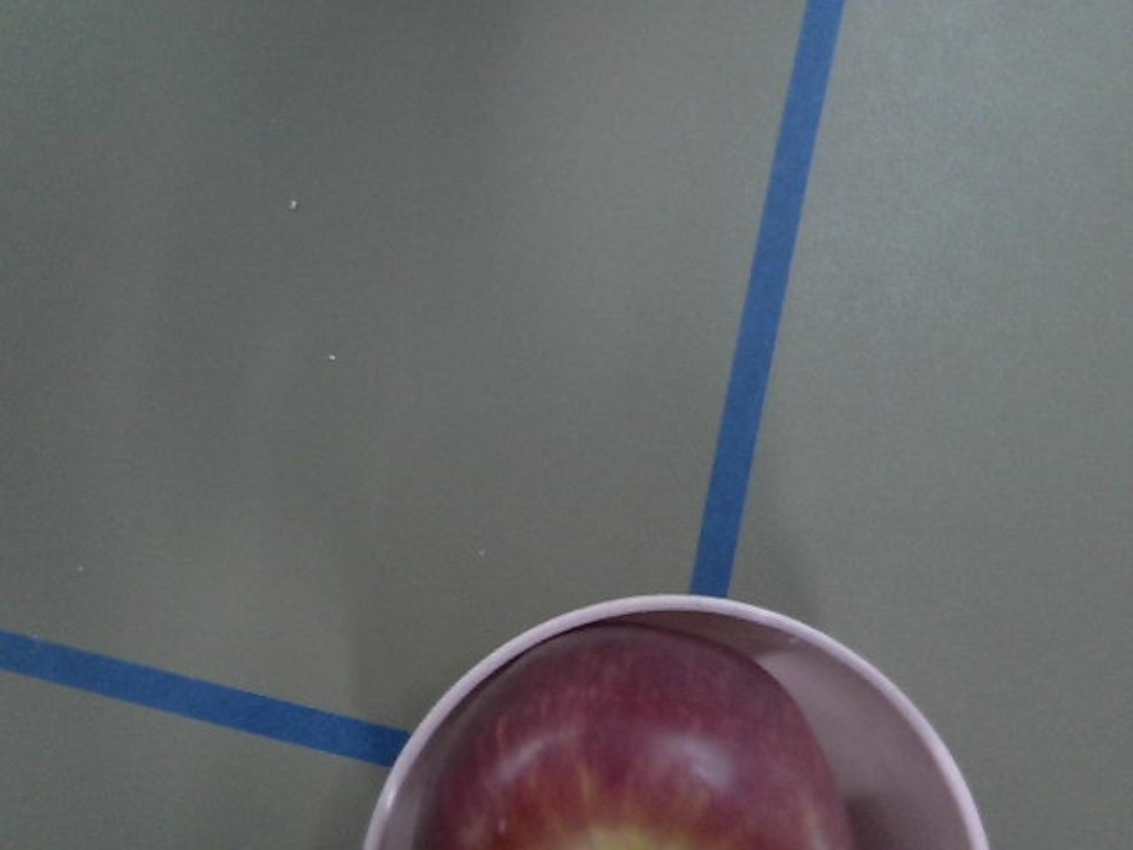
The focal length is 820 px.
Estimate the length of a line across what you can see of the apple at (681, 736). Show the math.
True size ~ 7.2 cm
Opposite edges: (452, 736), (813, 736)
Size in pixels = 813 - 452 = 361 px
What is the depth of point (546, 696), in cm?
15.8
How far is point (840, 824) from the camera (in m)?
0.156
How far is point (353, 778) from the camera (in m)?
0.218
